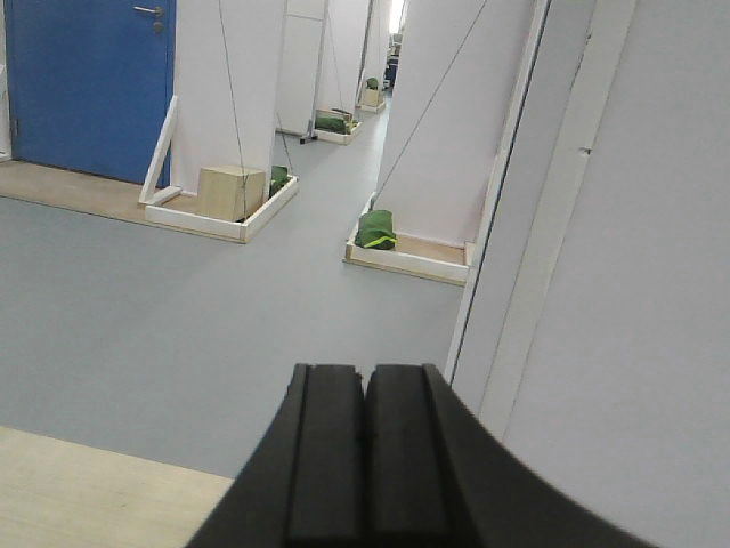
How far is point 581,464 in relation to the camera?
567mm

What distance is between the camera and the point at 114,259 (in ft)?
8.129

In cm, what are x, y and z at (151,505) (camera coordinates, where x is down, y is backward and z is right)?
(56.7, -128.9, -48.6)

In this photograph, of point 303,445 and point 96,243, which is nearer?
point 303,445

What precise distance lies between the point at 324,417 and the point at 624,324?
48.2 centimetres

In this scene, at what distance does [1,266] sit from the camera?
7.424 feet

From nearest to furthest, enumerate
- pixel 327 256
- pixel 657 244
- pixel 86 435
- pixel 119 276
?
pixel 657 244, pixel 86 435, pixel 119 276, pixel 327 256

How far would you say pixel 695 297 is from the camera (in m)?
0.491

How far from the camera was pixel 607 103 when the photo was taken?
1.491ft

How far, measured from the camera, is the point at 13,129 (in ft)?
11.074

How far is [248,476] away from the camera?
0.081m

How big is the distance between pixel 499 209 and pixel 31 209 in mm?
2980

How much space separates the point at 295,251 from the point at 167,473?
5.283 ft

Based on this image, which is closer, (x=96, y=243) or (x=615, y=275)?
(x=615, y=275)

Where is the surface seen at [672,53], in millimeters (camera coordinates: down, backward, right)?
(-154, -434, 233)

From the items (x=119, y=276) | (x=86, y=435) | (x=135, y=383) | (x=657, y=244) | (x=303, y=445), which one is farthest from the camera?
(x=119, y=276)

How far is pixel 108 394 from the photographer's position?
1.637m

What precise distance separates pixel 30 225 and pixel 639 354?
2839mm

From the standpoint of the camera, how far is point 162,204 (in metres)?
3.190

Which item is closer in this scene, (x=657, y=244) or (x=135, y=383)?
(x=657, y=244)

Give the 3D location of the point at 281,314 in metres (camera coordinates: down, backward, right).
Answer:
(0.238, -2.243, -0.337)

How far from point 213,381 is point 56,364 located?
18.58 inches
